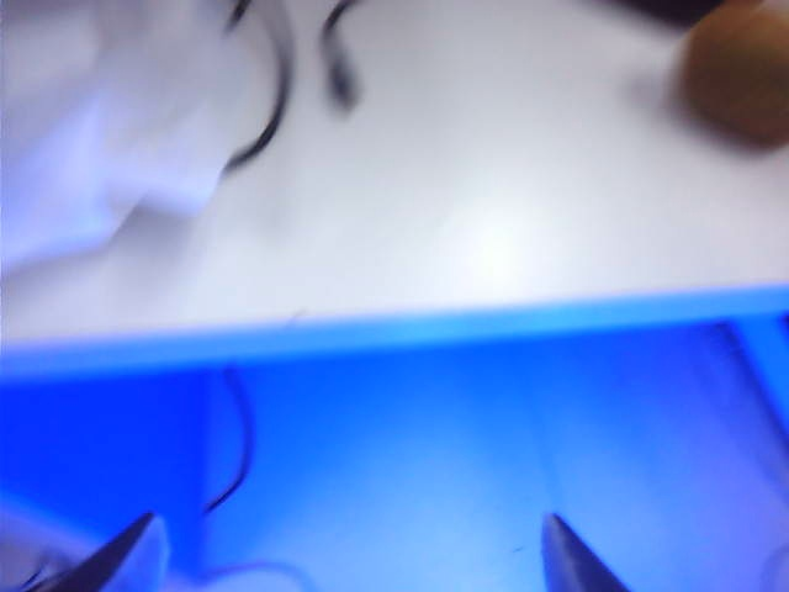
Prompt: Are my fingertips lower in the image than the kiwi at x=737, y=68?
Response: yes

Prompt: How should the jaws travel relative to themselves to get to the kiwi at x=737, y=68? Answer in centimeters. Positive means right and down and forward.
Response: (15.2, -4.8, 19.9)

